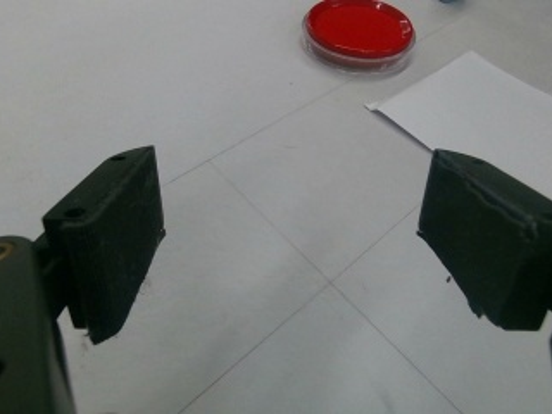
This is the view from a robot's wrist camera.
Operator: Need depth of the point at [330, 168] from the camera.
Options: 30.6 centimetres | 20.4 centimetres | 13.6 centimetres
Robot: 20.4 centimetres
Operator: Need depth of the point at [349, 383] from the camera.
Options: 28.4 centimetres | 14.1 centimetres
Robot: 14.1 centimetres
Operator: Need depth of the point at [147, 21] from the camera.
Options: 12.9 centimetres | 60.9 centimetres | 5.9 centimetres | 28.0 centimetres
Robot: 28.0 centimetres
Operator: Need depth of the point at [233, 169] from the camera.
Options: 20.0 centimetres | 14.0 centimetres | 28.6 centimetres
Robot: 20.0 centimetres
